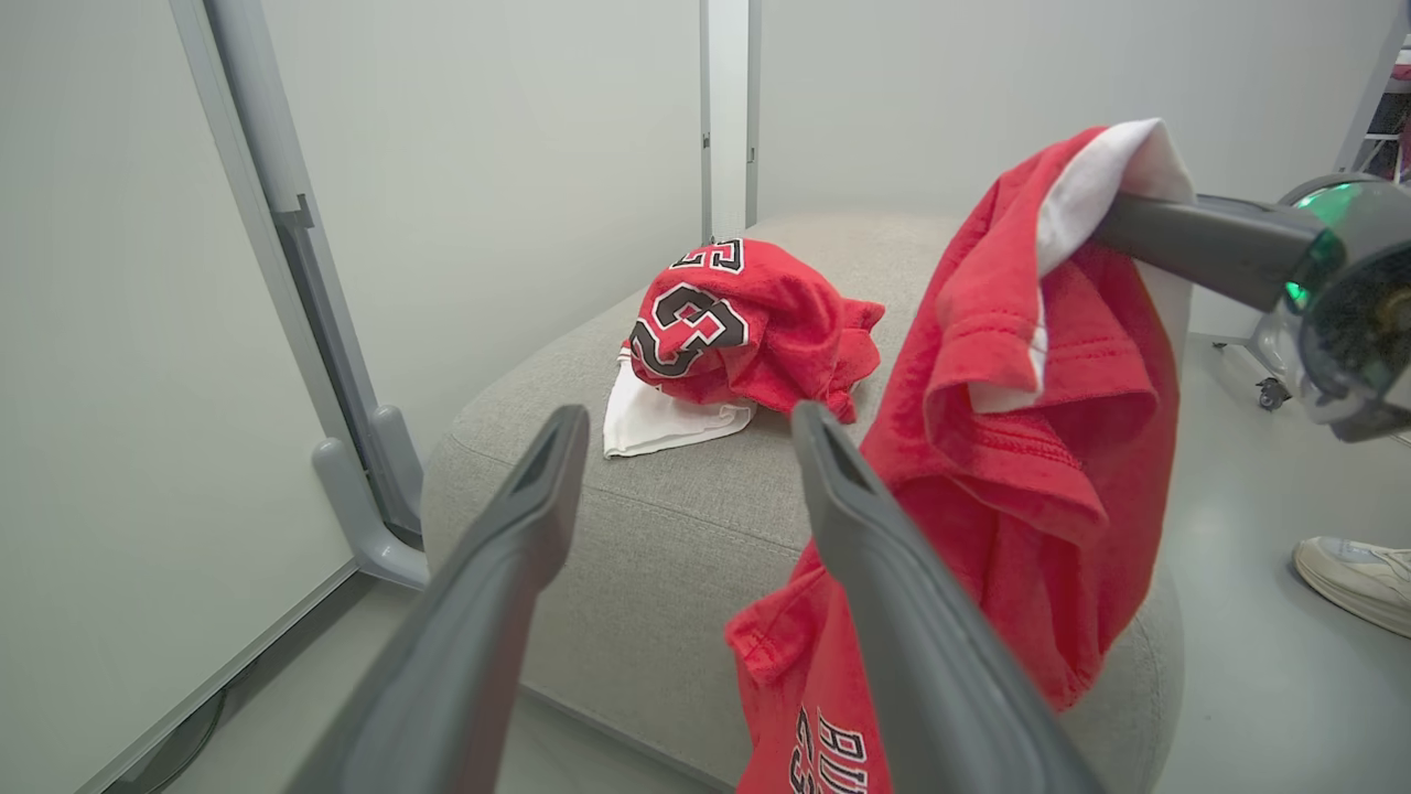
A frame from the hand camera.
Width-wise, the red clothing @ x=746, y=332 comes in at 10.3 centimeters.
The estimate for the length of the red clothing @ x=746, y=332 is 16.1 centimeters.
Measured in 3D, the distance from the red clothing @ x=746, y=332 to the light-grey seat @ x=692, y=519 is 12.4 centimeters.
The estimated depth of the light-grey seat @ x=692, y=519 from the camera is 34.3 centimeters.
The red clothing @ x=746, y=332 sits 33.5 centimeters from the camera.
